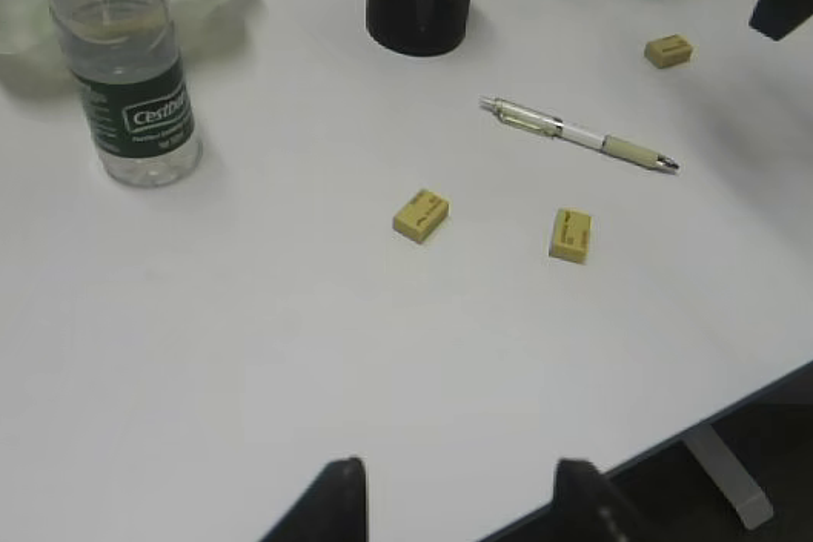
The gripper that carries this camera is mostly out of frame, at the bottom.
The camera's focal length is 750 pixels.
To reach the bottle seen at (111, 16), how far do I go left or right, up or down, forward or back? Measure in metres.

Move 0.168 metres left, 0.077 metres up and 0.304 metres forward.

